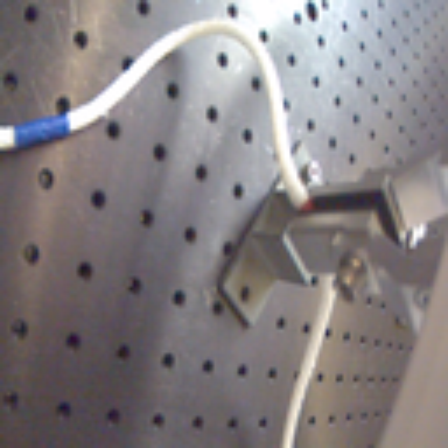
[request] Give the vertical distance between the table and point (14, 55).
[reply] 0 mm
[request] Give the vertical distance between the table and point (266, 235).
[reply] 16 mm
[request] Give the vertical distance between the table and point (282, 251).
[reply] 23 mm
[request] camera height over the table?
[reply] 160 mm
